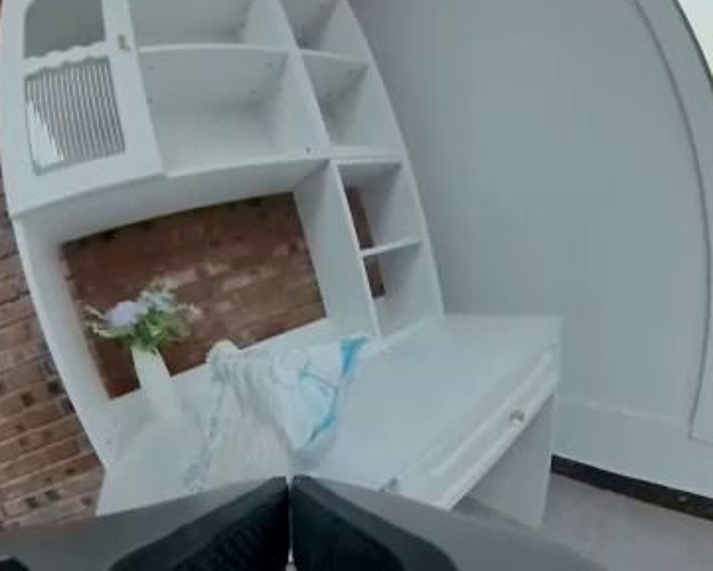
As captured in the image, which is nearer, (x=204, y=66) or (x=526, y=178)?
(x=204, y=66)

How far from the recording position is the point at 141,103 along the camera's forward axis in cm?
46.4

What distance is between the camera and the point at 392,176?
967mm

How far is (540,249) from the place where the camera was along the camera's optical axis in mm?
964

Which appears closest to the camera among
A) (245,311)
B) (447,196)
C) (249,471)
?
(249,471)

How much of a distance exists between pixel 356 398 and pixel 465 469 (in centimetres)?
23.3

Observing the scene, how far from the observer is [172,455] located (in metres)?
0.423

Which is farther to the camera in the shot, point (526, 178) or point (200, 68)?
point (526, 178)

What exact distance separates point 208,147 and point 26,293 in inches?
26.19

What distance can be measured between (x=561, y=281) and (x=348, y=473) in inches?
36.88

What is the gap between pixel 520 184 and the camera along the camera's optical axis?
96.0cm

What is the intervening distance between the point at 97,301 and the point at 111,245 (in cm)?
16.1

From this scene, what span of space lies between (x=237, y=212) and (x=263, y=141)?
24.5cm

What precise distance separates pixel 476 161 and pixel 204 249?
0.961 m

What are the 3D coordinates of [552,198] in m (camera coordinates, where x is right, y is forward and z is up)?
(0.620, 0.899, 0.283)

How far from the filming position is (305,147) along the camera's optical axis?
0.788m

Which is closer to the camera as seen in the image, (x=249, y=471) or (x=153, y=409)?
(x=249, y=471)

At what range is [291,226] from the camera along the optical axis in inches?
39.92

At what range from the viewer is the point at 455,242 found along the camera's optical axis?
3.893 feet

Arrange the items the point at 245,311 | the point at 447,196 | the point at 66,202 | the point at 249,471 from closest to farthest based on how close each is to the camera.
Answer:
the point at 249,471
the point at 66,202
the point at 245,311
the point at 447,196

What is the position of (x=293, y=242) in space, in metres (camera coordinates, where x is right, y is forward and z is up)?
(-0.212, 1.013, 0.152)

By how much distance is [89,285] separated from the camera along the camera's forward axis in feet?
1.998

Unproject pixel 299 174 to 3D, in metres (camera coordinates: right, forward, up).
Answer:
(-0.150, 0.808, 0.310)
